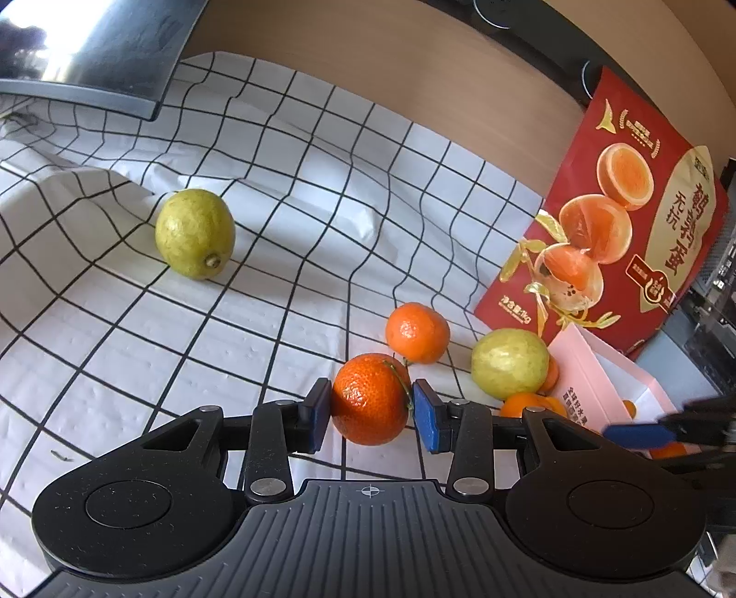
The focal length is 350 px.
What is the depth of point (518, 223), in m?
0.391
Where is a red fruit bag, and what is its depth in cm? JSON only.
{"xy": [624, 229], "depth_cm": 28.9}
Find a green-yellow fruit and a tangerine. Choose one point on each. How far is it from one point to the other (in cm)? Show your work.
Green-yellow fruit: pixel (195, 227), depth ≈ 19.3 cm
Tangerine: pixel (371, 385), depth ≈ 13.8 cm
Difference across the image ≈ 13.6 cm
Depth difference = 19.3 − 13.8 = 5.5 cm
Straight-line distance = √(difference across the image² + depth difference²) = √(13.6² + 5.5²) = 14.7 cm
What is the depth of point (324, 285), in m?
0.296
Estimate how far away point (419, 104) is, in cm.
32.9
